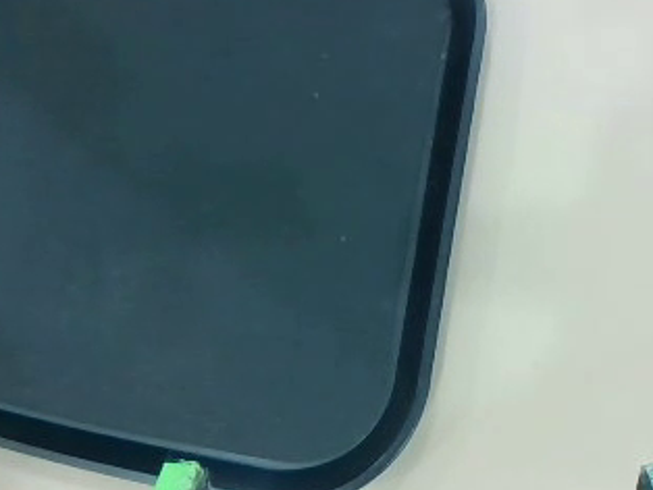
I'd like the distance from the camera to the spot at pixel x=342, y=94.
32.0 centimeters
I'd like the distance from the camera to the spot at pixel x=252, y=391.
30.9 centimeters
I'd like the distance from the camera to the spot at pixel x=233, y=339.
31.2 centimeters
